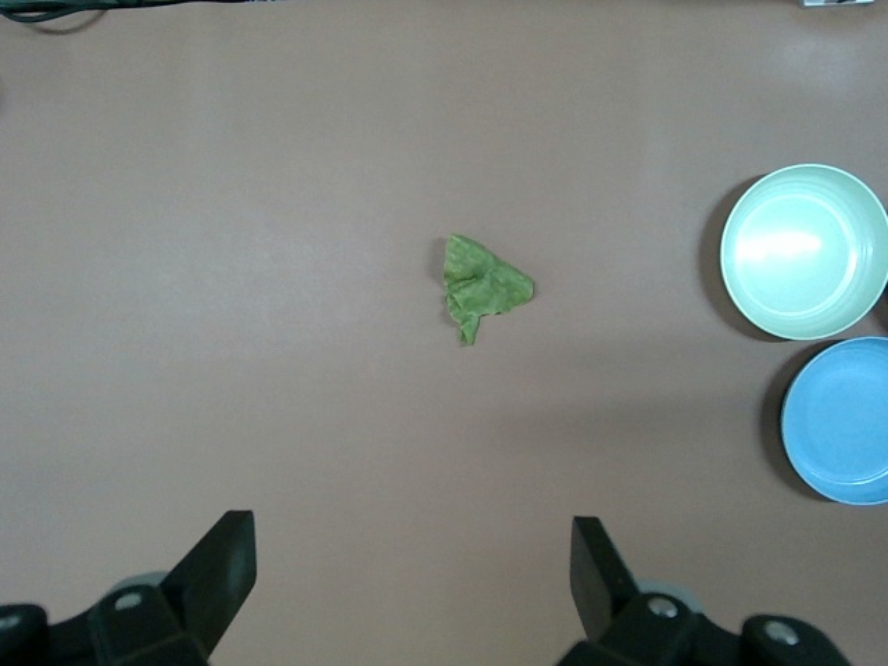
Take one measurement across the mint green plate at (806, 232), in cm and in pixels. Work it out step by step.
Physical span ≈ 19.7 cm
Edge pixels: (804, 165), (804, 339)
Span in pixels = 339 - 165 = 174 px
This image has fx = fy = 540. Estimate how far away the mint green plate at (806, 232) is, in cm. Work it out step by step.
Depth = focal length × physical span / span in pixels = 540 × 19.7 / 174 = 61.1 cm
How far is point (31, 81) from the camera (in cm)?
60.5
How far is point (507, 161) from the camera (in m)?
0.62
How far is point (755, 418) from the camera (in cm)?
63.9
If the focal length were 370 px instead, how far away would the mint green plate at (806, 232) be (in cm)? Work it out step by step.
Depth = focal length × physical span / span in pixels = 370 × 19.7 / 174 = 41.9 cm
